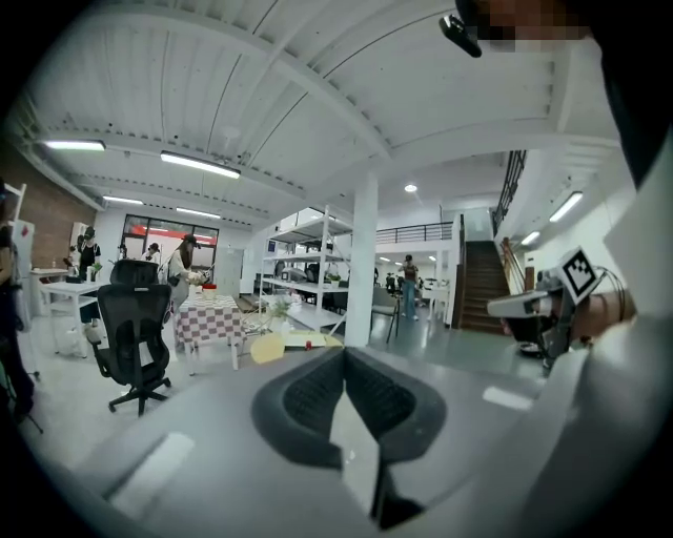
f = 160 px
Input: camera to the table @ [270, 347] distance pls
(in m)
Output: 0.89 m
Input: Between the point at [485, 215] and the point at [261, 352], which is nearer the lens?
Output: the point at [261, 352]
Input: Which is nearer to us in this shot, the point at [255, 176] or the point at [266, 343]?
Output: the point at [266, 343]
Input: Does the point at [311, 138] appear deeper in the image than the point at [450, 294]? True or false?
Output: false
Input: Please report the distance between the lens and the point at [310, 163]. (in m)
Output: 2.23 m
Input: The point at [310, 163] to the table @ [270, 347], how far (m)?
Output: 2.55 m
